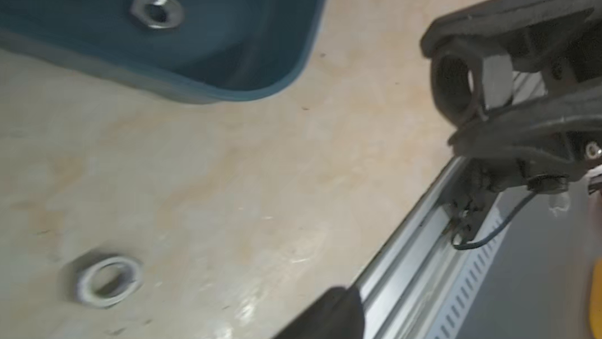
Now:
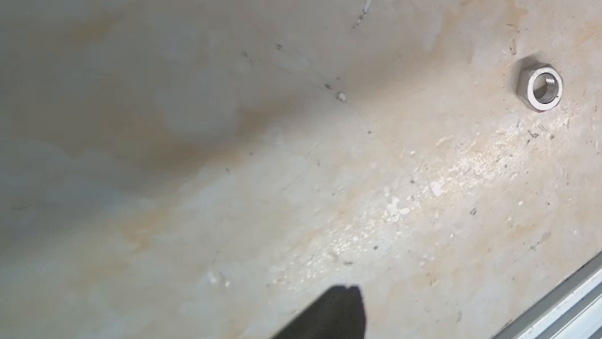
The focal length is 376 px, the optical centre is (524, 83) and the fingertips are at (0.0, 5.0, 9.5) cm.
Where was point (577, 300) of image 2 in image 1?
out of view
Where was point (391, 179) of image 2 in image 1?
out of view
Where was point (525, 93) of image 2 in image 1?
[80, 297]
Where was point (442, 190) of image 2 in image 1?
out of view
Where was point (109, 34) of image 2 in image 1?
out of view
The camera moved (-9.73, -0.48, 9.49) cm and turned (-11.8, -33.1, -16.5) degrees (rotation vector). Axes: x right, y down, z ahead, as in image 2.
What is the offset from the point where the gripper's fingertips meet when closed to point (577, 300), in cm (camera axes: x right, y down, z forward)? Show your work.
Match in image 1: out of view, so can't triangulate
Estimated depth ≈ 25.2 cm
Right of the camera ≈ 3.5 cm
Down from the camera ≈ 13.6 cm
Offset = (right, down, depth) − fingertips = (3.5, 13.6, 25.2) − (0.0, 5.0, 9.5) = (3.5, 8.6, 15.7) cm
Between the fingers? no
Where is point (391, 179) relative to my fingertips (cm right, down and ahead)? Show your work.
Match in image 1: out of view, so can't triangulate
Estimated depth ≈ 18.9 cm
Right of the camera ≈ -6.7 cm
Down from the camera ≈ 4.5 cm
Offset = (right, down, depth) − fingertips = (-6.7, 4.5, 18.9) − (0.0, 5.0, 9.5) = (-6.7, -0.5, 9.4) cm
Between the fingers? no
